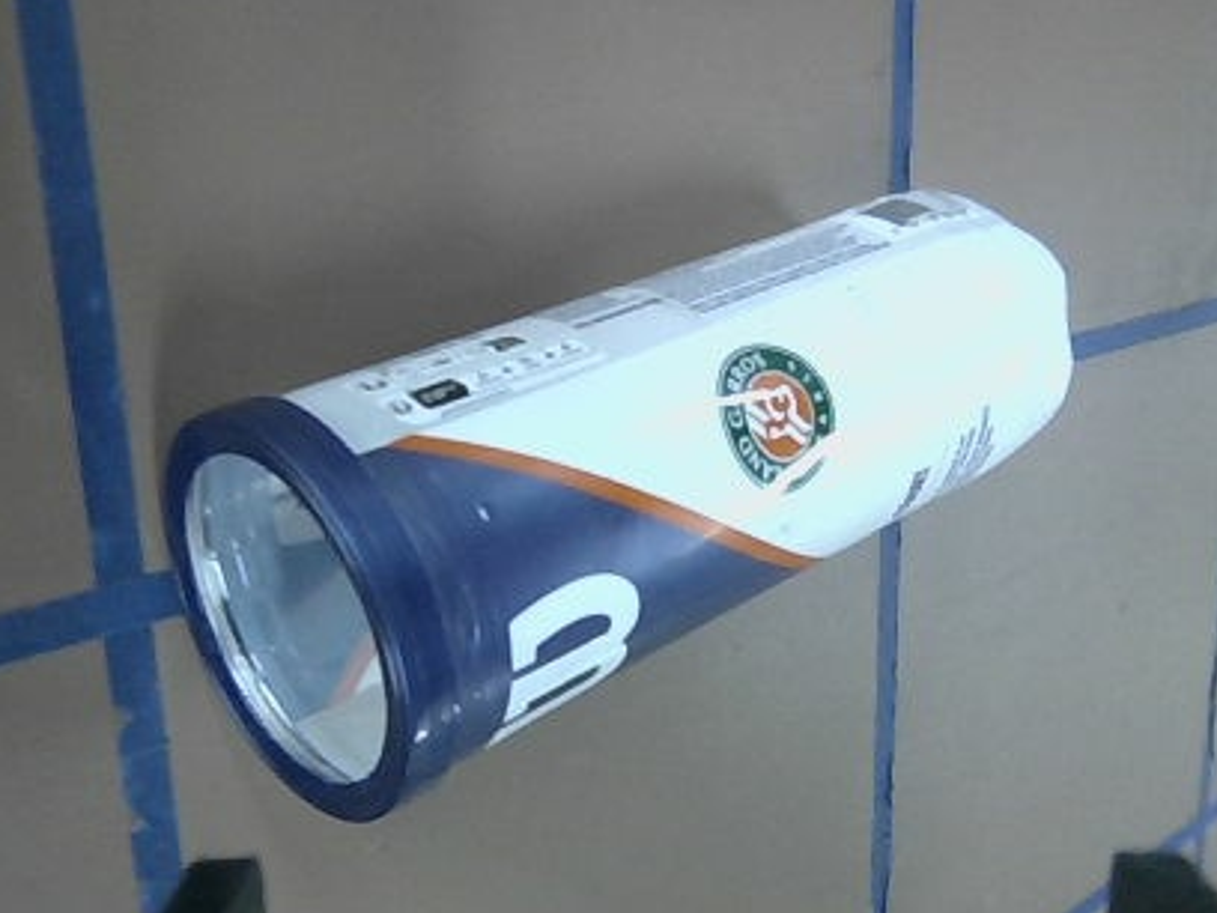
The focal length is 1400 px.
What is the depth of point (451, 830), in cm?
33.0
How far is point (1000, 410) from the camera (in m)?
0.320
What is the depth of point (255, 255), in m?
0.268
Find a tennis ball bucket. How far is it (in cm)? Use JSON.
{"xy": [425, 544], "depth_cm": 21.9}
